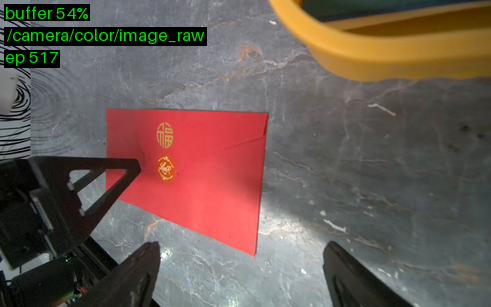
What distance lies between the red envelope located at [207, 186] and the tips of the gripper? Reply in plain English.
Measured at the fingertips, my distance to the red envelope located at [207, 186] is 77 mm.
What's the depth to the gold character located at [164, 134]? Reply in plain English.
Relative to the camera, the gold character located at [164, 134] sits at a depth of 183 mm.
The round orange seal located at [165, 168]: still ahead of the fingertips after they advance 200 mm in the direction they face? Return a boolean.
false
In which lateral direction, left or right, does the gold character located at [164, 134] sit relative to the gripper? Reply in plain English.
Aligning the TCP with the gold character located at [164, 134] requires a shift to the left.
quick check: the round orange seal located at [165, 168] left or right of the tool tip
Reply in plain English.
To center on the round orange seal located at [165, 168], the arm must translate left.
